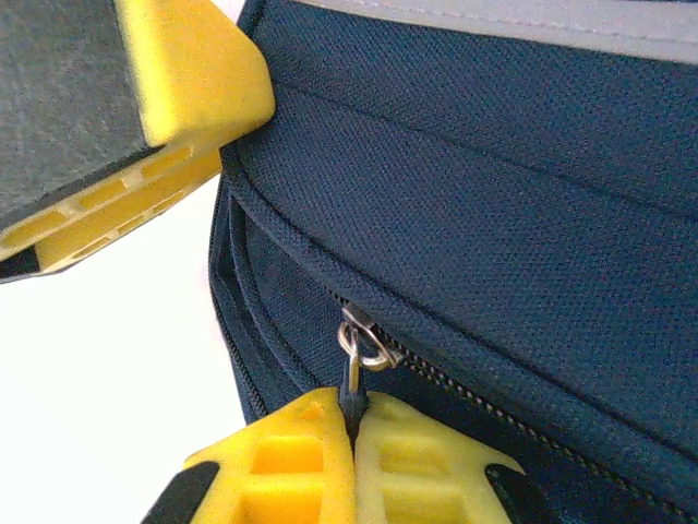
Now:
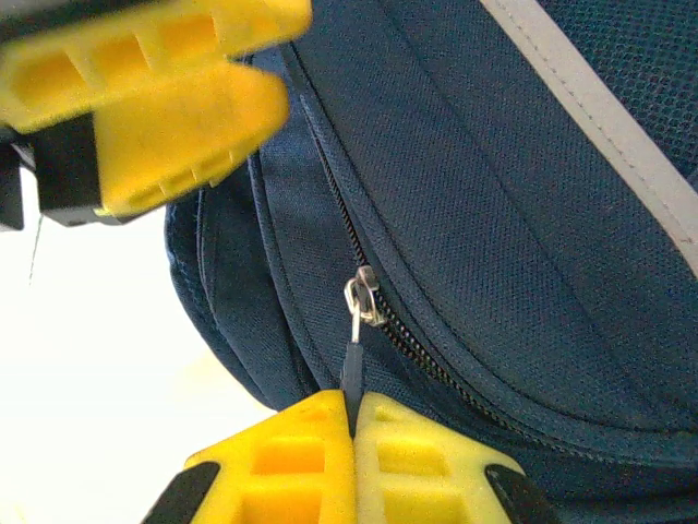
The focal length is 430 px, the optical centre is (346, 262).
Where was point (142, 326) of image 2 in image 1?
[61, 322]
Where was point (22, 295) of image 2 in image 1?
out of view
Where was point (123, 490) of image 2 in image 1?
[64, 498]
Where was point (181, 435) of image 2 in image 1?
[115, 427]
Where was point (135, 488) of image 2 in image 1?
[76, 493]
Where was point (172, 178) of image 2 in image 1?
moved
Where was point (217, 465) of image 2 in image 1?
on the gripper
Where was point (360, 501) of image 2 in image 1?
on the gripper
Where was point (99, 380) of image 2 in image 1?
[26, 387]
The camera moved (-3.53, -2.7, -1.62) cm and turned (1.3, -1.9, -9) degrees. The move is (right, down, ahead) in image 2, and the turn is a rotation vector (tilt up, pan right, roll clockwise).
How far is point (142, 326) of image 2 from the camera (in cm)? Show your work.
In image 1: (61, 322)
Lens distortion: small
Without the rotation = (61, 322) rotated by (-1.3, 1.9, 9) degrees = (74, 287)
Disparity in x = 74 − 142 = -68 px
Pixels from centre = 74 − 346 = -272 px
Depth = (focal length × move right − pixels from centre × move ahead) / disparity = (430 × (-3.53) − (-272) × (-1.62)) / (-68) = (-1517.9 − 440.64) / (-68) = -1958.54 / (-68) = 28.8 cm
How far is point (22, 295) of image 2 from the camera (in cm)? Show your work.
In image 1: out of view, so can't triangulate
Depth by eye ≈ 33.3 cm
